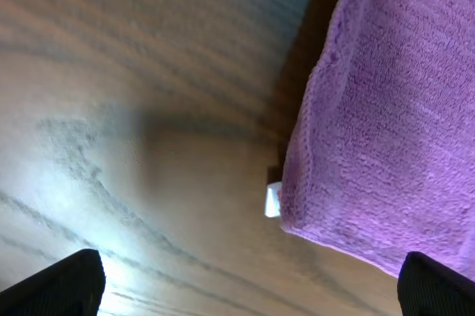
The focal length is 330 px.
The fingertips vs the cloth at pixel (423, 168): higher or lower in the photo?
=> Lower
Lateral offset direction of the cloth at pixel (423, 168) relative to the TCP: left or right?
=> Right
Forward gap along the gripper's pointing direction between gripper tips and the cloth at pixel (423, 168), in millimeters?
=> Approx. 87 millimeters
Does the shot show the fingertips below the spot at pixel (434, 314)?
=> No
